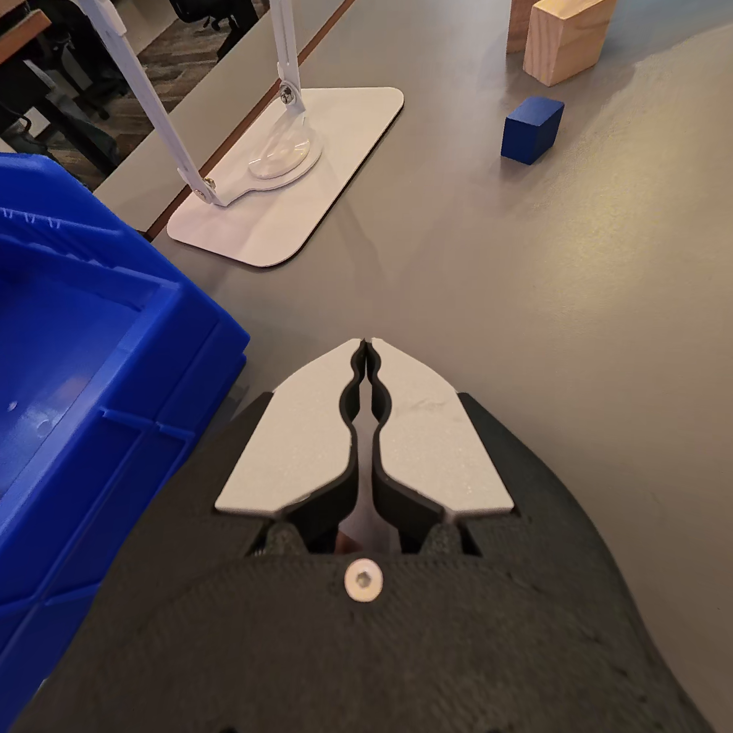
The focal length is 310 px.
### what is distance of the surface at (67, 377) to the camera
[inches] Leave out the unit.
8.4

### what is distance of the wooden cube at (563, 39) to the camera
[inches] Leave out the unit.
8.6

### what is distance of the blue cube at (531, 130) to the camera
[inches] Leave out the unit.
7.8

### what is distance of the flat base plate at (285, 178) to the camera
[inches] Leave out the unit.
10.7

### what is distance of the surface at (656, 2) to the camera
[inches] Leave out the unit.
9.9

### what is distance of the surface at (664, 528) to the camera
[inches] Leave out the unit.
4.7

